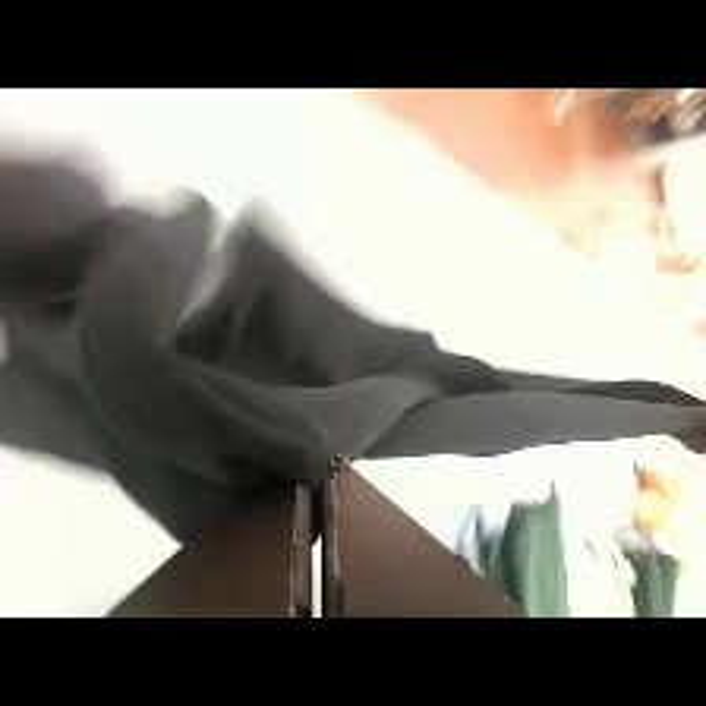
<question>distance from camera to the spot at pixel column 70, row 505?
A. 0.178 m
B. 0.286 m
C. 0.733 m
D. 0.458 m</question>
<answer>D</answer>
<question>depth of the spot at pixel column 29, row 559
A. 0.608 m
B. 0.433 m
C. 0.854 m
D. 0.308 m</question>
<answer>B</answer>
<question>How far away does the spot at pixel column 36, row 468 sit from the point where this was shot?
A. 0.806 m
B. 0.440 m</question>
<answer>B</answer>
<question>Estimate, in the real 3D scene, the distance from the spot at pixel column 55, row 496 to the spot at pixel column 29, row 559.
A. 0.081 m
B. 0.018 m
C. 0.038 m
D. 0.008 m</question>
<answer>C</answer>
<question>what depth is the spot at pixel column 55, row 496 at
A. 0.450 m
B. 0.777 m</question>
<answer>A</answer>
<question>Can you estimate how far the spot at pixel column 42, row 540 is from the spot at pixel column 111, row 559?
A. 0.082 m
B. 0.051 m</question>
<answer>B</answer>
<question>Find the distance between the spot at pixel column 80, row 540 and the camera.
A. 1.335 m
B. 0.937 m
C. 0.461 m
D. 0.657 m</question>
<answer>C</answer>
